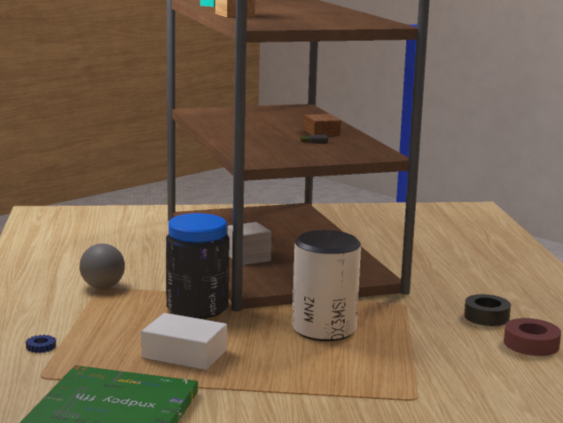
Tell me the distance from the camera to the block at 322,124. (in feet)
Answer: 4.4
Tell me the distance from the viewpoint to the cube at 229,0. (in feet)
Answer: 4.1
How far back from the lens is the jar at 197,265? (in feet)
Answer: 3.8
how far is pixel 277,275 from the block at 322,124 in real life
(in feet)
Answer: 0.7
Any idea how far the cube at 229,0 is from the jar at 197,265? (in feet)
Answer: 1.1
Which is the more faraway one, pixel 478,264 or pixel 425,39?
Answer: pixel 478,264
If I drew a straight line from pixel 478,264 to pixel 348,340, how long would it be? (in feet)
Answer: 1.1
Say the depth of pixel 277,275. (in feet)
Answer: 4.3
